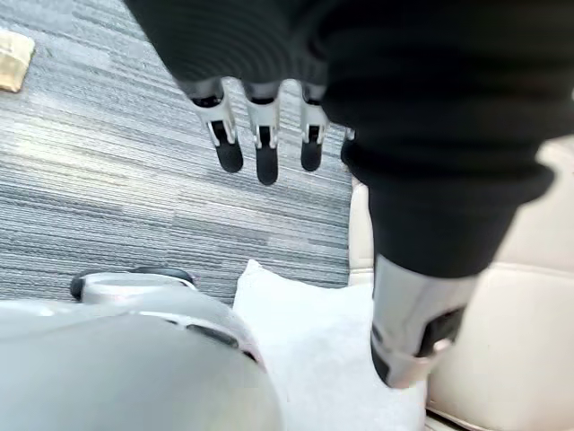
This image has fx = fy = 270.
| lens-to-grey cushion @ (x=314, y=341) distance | 38 cm |
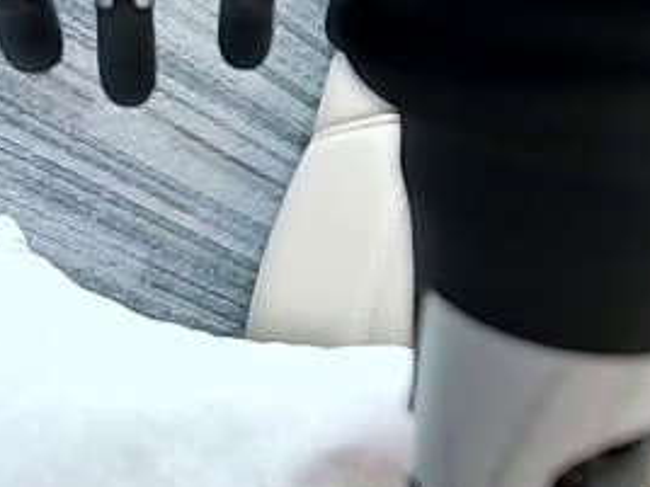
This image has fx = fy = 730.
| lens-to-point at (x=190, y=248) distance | 66 cm |
